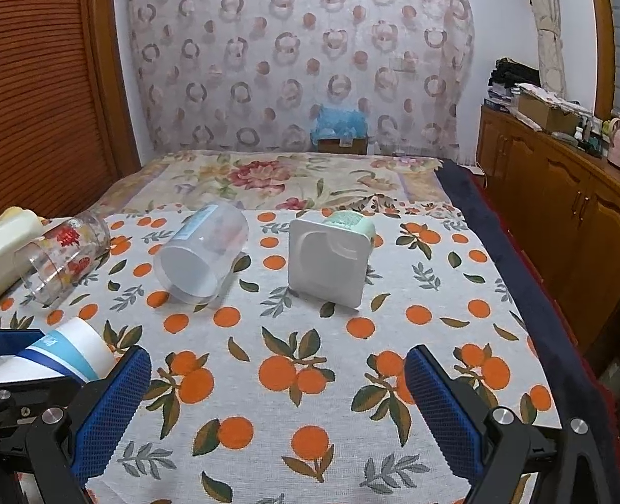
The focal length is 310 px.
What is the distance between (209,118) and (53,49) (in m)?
1.339

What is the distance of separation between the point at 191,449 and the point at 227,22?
222.2cm

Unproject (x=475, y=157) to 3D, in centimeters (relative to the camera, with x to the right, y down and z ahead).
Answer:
(121.8, -68.3, 199.3)

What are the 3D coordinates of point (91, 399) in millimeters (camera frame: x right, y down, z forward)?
(-62, 42, 66)

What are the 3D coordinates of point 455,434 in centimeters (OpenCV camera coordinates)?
(4.2, 4.9, 7.0)

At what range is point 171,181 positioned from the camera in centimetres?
113.8

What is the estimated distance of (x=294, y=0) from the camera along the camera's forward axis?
4.973ft

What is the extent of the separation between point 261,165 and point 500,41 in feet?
6.113

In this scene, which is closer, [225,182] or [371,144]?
[225,182]

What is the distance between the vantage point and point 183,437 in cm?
15.1

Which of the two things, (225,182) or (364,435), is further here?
(225,182)

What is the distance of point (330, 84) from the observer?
6.064ft

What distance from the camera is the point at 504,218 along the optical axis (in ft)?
5.241

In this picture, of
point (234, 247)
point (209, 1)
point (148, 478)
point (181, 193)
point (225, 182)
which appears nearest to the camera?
point (148, 478)

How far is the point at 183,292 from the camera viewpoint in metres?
0.254

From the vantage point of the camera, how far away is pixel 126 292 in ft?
0.841

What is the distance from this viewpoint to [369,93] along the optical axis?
1.847m

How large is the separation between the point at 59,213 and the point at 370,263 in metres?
1.163

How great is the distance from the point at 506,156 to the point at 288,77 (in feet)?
4.747

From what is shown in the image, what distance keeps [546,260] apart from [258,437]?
1.501 metres

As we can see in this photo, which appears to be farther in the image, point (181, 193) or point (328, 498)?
point (181, 193)

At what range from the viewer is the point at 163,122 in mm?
2005

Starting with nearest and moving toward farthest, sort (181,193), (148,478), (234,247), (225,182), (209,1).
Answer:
(148,478), (234,247), (181,193), (225,182), (209,1)
